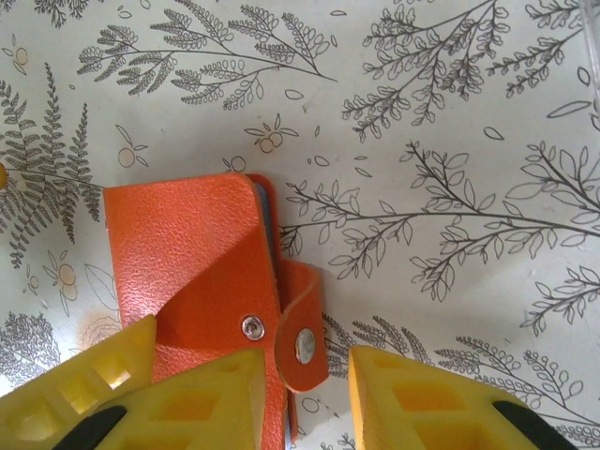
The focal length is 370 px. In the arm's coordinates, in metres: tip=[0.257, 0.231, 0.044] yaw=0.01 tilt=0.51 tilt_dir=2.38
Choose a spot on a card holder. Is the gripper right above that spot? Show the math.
Card holder: at (192, 258)
Going straight down, the gripper lands at: (341, 322)
Error right in the picture ≈ -0.047 m
Error up in the picture ≈ 0.022 m
Picture right, in the arm's axes = (cos(yaw), sin(yaw)) = (cos(0.01), sin(0.01)) = (1.000, 0.010)
Picture up, in the arm's axes = (-sin(yaw), cos(yaw)) = (-0.010, 1.000)
Move = error right · picture right + error up · picture up = -0.047 · (1.000, 0.010) + 0.022 · (-0.010, 1.000) = (-0.047, 0.022) m
New position = tip + move = (0.257, 0.231) + (-0.047, 0.022) = (0.210, 0.253) m
Length of the move = √((-0.047)² + 0.022²) = 0.052 m
Lined up (within 0.02 m)? 0.052 ≥ 0.02, so no
